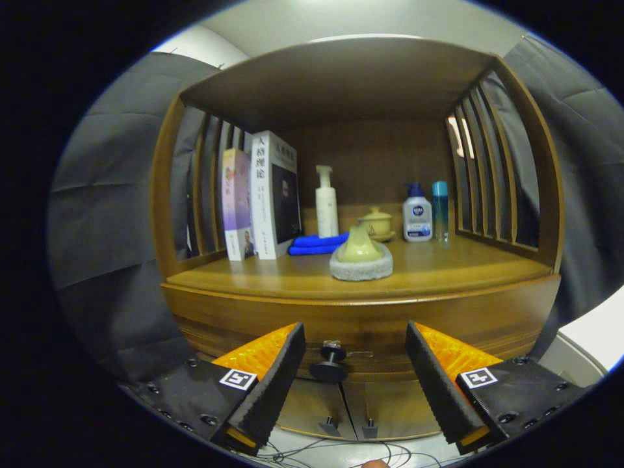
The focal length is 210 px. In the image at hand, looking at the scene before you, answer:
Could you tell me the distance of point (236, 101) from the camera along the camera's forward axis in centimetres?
34.2

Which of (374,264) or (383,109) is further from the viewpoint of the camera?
(383,109)

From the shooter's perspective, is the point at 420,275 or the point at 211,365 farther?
the point at 420,275

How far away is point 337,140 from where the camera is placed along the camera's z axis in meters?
0.521

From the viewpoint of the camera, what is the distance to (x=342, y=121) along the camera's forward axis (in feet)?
1.657

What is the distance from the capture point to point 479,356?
0.216 ft

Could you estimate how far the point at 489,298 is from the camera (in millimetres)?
141

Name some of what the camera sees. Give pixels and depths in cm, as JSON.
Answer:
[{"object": "countertop", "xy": [444, 270], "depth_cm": 21.0}, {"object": "bottle", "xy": [417, 219], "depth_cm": 39.5}, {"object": "drawer", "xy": [360, 318], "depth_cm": 17.9}]

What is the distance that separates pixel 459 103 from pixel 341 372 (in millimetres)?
589

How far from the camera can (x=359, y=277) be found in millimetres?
218

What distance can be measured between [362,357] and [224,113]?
57.2 cm

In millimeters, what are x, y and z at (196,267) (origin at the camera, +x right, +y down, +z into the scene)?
(-213, 64, 342)

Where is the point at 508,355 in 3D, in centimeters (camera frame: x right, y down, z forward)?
(22.6, 17.3, 12.9)

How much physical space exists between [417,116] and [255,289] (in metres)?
0.576

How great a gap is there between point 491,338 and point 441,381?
16.7 centimetres

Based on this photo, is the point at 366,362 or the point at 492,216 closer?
the point at 366,362

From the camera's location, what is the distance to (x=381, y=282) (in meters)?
0.205

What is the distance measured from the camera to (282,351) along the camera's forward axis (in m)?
0.101
